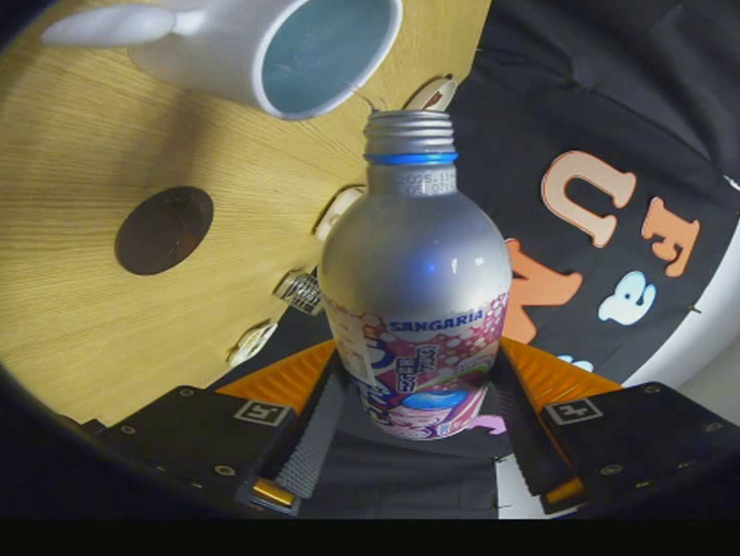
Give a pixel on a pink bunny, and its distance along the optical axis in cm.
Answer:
I don't see a pink bunny.
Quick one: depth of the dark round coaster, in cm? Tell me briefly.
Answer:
Seen from the camera, the dark round coaster lies at a depth of 24.8 cm.
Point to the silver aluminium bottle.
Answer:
<413, 271>
